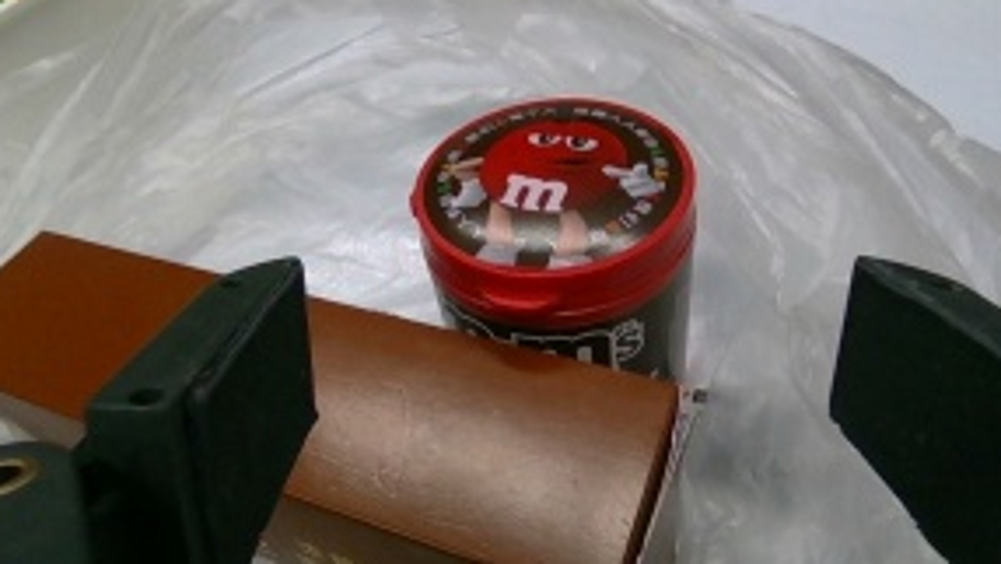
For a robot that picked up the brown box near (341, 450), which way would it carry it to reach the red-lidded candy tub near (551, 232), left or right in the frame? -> Right
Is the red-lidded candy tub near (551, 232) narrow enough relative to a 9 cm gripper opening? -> Yes
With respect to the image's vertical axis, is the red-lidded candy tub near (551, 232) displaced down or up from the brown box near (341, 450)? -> Up
